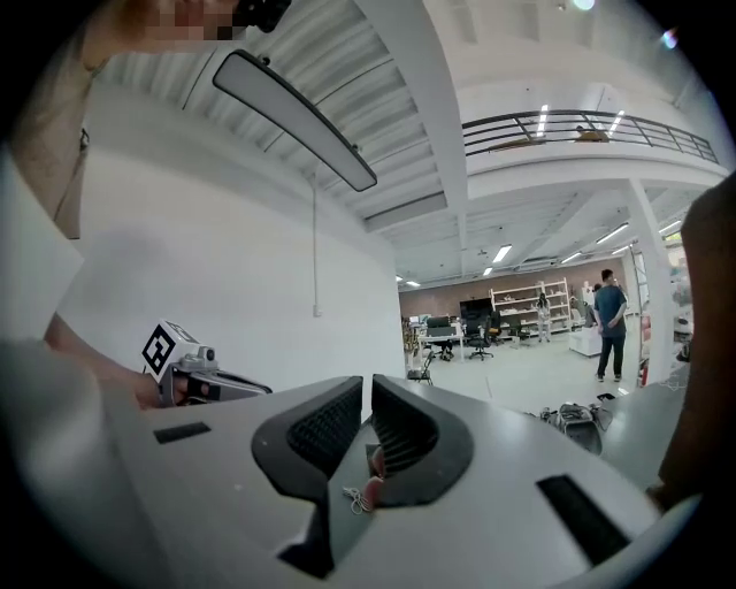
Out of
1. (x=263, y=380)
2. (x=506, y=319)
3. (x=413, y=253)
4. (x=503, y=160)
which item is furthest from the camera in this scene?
(x=506, y=319)

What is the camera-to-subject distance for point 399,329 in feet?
9.56

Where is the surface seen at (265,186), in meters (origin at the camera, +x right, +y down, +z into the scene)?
(-0.749, -0.767, 1.050)

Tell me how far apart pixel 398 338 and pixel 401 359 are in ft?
1.27

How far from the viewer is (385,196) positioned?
1.92 m

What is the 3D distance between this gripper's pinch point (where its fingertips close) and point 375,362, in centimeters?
211.4

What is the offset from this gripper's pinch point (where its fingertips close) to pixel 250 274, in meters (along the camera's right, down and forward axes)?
(-0.699, -0.155, 0.820)

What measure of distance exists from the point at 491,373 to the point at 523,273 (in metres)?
3.51

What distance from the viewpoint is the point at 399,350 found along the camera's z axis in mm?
2771

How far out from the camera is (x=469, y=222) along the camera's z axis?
2.56 metres

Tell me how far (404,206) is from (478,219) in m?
1.41

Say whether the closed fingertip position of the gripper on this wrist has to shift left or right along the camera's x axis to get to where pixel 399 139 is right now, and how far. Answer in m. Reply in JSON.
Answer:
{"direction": "right", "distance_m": 0.274}

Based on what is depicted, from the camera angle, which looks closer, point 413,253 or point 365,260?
point 365,260

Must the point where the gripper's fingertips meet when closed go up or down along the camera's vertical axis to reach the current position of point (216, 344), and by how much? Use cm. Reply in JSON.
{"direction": "down", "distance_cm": 22.0}

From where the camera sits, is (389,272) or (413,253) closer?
(389,272)

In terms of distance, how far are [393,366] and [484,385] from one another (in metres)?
1.91

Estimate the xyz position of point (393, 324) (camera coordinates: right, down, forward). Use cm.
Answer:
(42.5, 53.8, 270.0)

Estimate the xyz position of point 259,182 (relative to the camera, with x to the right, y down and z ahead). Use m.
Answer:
(-0.775, -0.784, 1.004)

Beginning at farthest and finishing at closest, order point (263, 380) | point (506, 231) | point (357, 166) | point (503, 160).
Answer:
point (506, 231)
point (503, 160)
point (357, 166)
point (263, 380)

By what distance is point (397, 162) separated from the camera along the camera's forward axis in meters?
1.41

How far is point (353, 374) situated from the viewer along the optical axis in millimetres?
1649

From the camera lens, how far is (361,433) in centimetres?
158.3

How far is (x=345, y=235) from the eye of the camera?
1.90m

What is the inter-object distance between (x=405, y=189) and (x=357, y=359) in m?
1.97

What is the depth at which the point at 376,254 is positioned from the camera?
2.55 metres

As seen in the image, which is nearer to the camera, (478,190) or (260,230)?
(260,230)

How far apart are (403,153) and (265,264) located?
4.776ft
